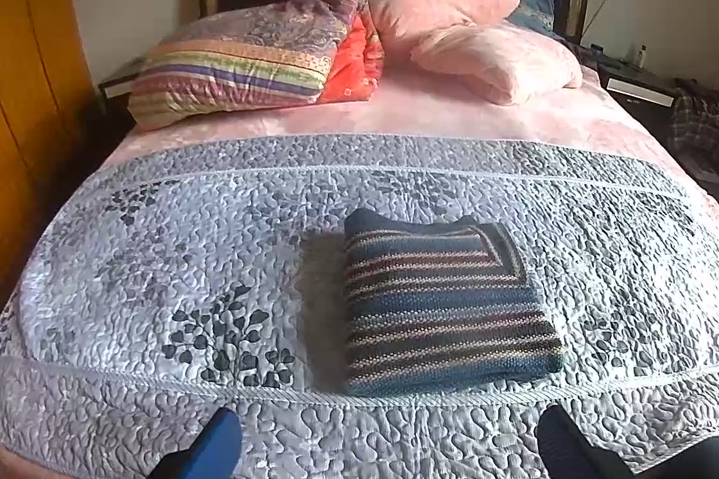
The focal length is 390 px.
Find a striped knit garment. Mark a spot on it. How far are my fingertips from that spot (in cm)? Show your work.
Where the fingertips would meet: pixel (389, 400), depth ≈ 13.1 cm
Striped knit garment: pixel (440, 301), depth ≈ 39.0 cm
Ahead = object depth − fingertip depth = 39.0 − 13.1 = 25.9 cm
Right of the fingertips ≈ 5.0 cm
Down from the fingertips ≈ -3.1 cm
Straight-line distance = √(ahead² + right² + down²) = √(25.9² + 5.0² + (-3.1)²) = 26.6 cm
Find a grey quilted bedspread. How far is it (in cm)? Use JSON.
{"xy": [183, 287], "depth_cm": 46.8}
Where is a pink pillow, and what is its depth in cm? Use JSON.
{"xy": [508, 64], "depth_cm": 79.8}
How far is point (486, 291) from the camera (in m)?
0.405
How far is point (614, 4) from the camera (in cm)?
134.9
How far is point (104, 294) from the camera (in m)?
0.462
